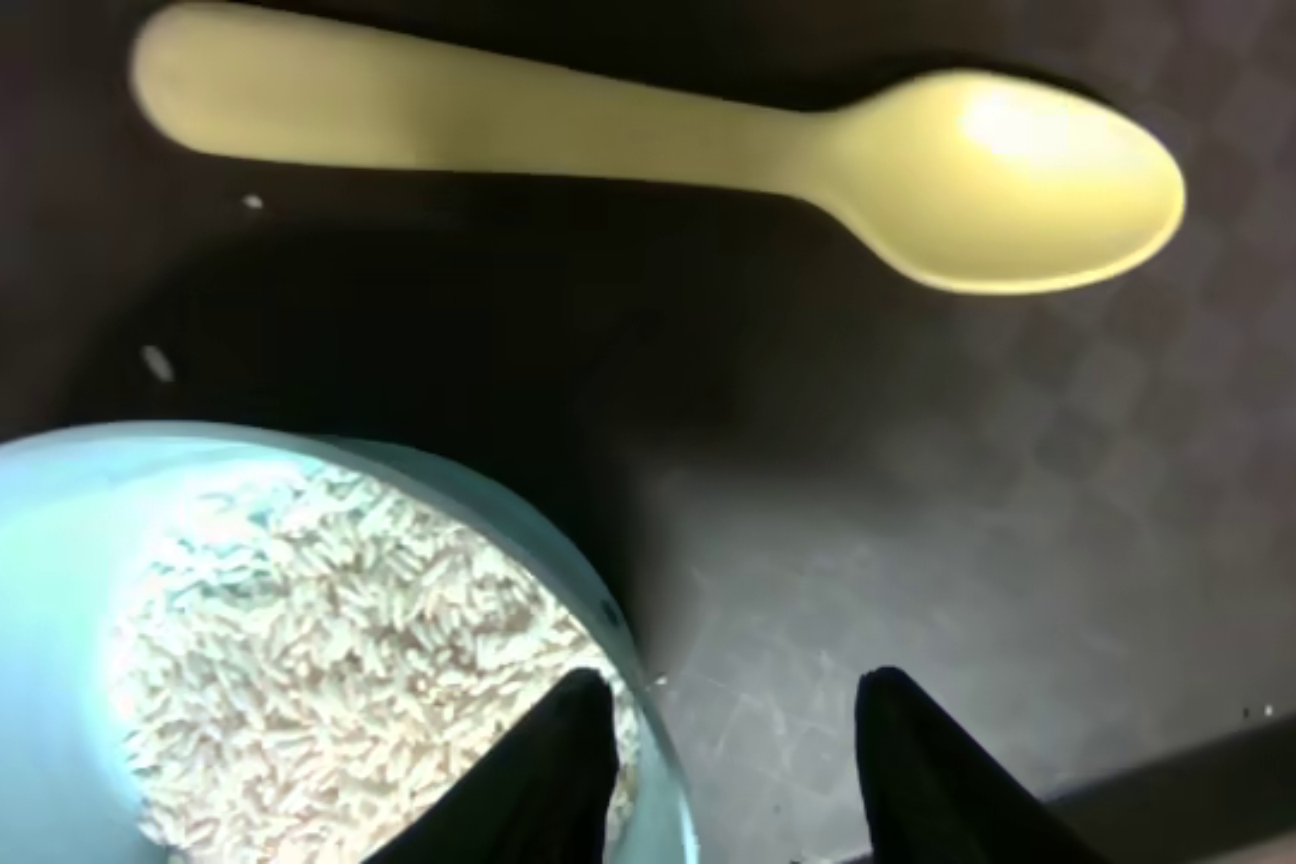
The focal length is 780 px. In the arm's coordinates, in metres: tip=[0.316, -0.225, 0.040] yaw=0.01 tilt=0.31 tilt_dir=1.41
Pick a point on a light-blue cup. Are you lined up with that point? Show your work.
Light-blue cup: at (32, 682)
Going straight down, the gripper lands at: (709, 582)
Offset right in the image ≈ -0.101 m
Offset up in the image ≈ -0.007 m
Image right, in the arm's axes = (cos(yaw), sin(yaw)) = (cos(0.01), sin(0.01)) = (1.000, 0.010)
Image up, in the arm's axes = (-sin(yaw), cos(yaw)) = (-0.010, 1.000)
Move = offset right · image right + offset up · image up = -0.101 · (1.000, 0.010) + (-0.007) · (-0.010, 1.000) = (-0.101, -0.008) m
New position = tip + move = (0.316, -0.225) + (-0.101, -0.008) = (0.215, -0.233) m
Length of the move = √((-0.101)² + (-0.008)²) = 0.101 m
Lined up (within 0.02 m)? 0.101 ≥ 0.02, so no
